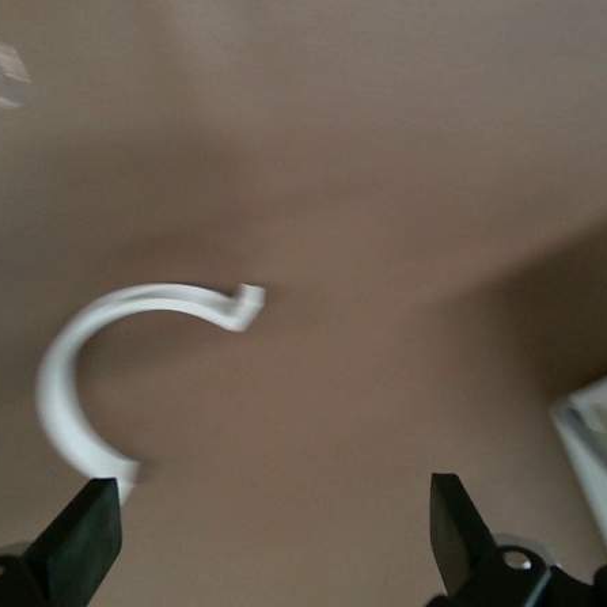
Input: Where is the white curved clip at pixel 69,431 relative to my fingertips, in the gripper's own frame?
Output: left: 162 millimetres, down: 59 millimetres, forward: 204 millimetres
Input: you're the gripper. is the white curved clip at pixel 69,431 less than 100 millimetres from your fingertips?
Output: no
